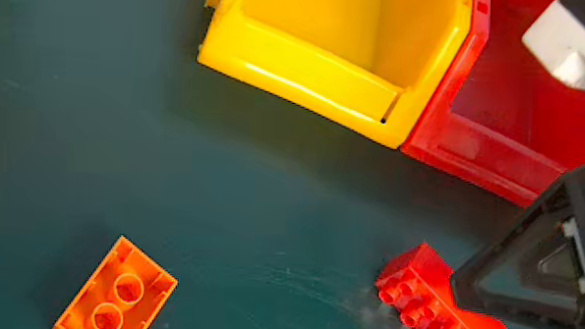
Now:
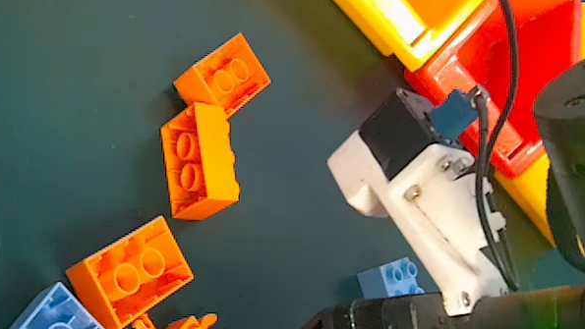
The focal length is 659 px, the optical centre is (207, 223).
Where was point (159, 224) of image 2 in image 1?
out of view
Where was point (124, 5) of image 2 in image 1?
out of view
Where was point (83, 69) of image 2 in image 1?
out of view
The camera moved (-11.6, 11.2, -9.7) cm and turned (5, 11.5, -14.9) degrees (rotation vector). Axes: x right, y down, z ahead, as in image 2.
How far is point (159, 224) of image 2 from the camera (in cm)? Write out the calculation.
Match in image 1: out of view, so can't triangulate
Depth by eye ≈ 31.1 cm
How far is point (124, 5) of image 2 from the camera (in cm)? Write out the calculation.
Match in image 1: out of view, so can't triangulate
Depth by eye ≈ 35.8 cm
